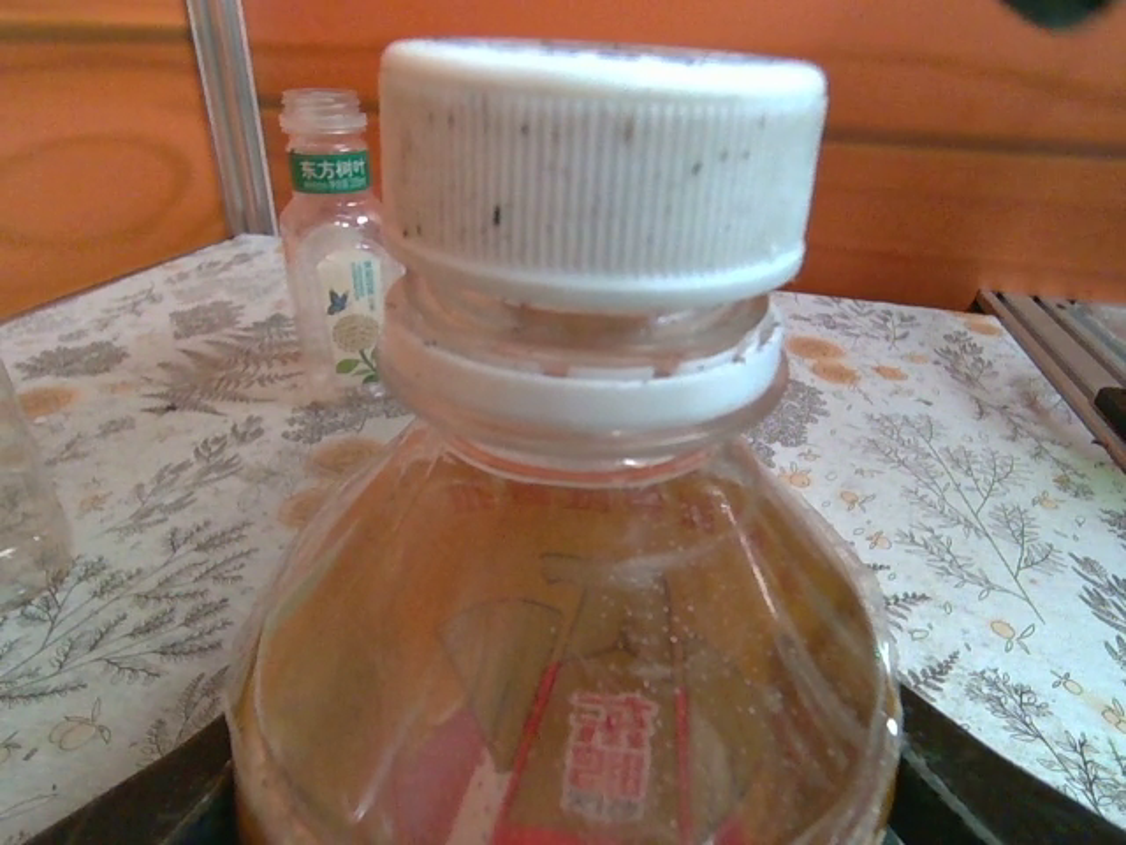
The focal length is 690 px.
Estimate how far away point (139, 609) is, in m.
0.250
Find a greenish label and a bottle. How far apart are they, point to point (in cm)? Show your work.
Greenish label: pixel (342, 171), depth: about 33.7 cm
Bottle: pixel (342, 268), depth: about 34.8 cm
Difference across the image: about 4.6 cm
Depth difference = 34.8 - 33.7 = 1.1 cm
Straight-line distance = sqrt(difference across the image^2 + depth difference^2) = sqrt(4.6^2 + 1.1^2) = 4.7 cm
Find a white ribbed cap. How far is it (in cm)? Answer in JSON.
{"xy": [665, 159], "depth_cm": 5.5}
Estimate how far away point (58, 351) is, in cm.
44.2
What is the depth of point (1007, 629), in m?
0.255
